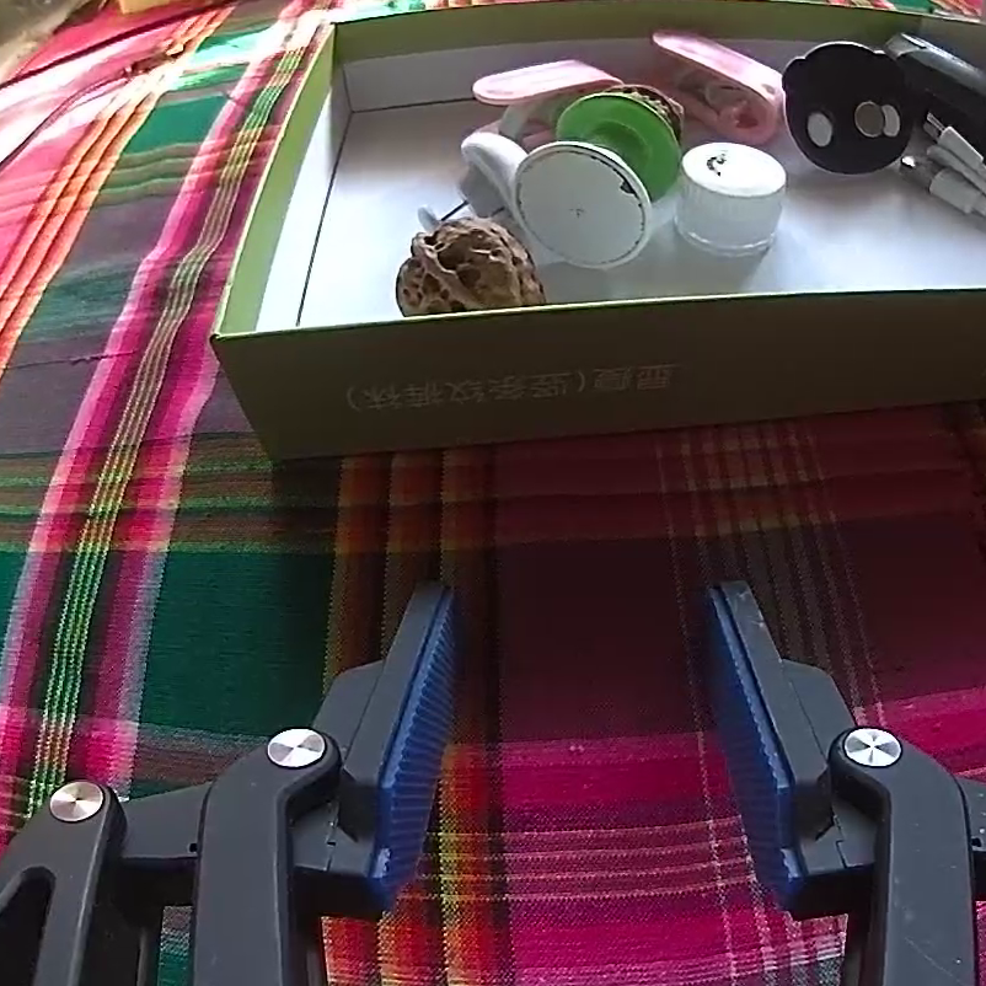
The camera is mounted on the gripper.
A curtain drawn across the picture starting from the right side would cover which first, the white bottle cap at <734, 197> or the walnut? the white bottle cap
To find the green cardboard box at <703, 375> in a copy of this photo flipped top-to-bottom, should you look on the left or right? right
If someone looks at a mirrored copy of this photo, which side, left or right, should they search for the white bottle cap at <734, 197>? left
